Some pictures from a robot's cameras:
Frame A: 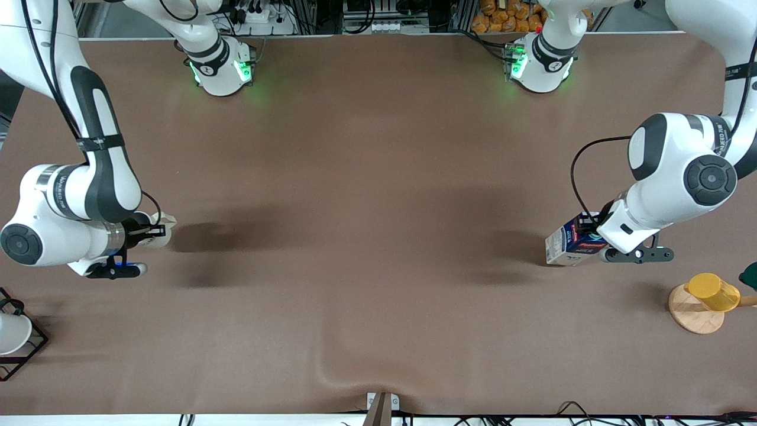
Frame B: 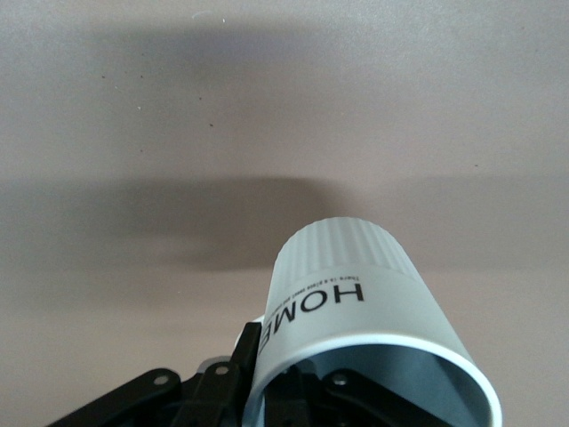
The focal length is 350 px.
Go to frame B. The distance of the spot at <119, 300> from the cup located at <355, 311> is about 29.1 centimeters.
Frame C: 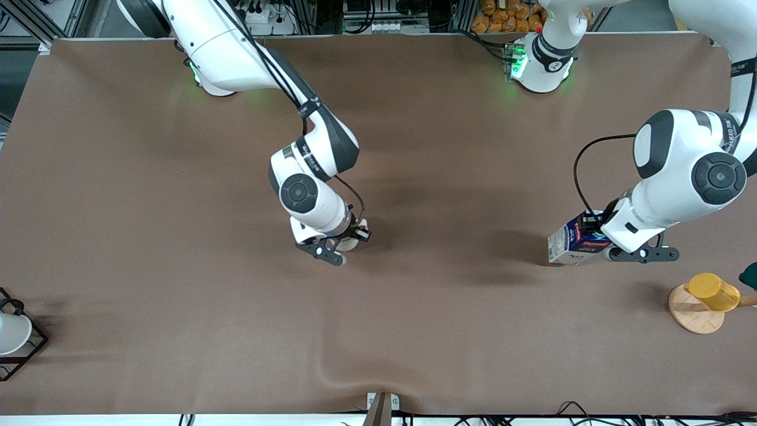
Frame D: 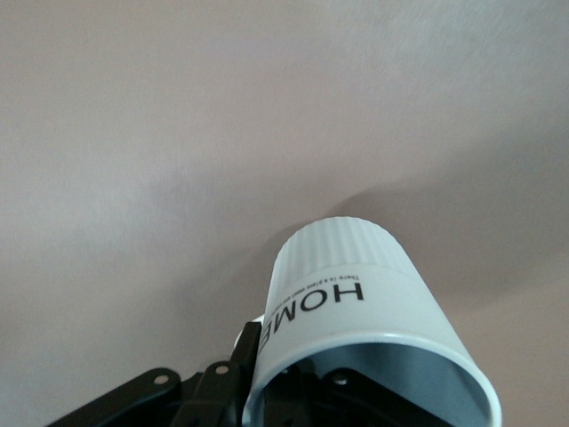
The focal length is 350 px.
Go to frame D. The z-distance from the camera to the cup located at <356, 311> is 10.9 centimeters.
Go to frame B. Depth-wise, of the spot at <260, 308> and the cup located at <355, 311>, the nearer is the cup located at <355, 311>.
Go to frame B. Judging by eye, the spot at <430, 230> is 27.4 centimeters from the camera.
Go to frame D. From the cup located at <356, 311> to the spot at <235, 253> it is 14.3 centimeters.
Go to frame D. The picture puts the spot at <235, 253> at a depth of 24.0 centimeters.
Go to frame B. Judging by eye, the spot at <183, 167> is 25.9 centimeters from the camera.
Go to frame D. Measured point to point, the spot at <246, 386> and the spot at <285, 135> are 14.6 centimeters apart.
